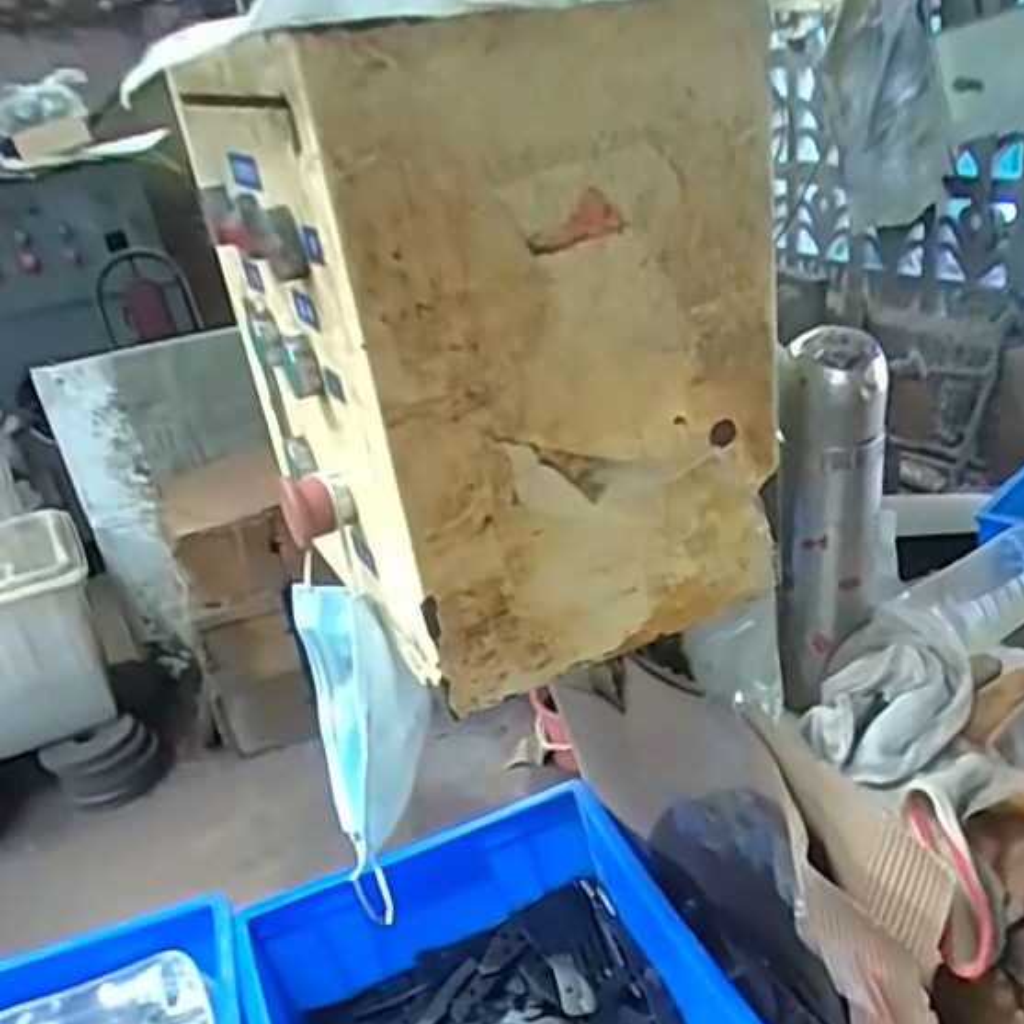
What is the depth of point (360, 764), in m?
0.557
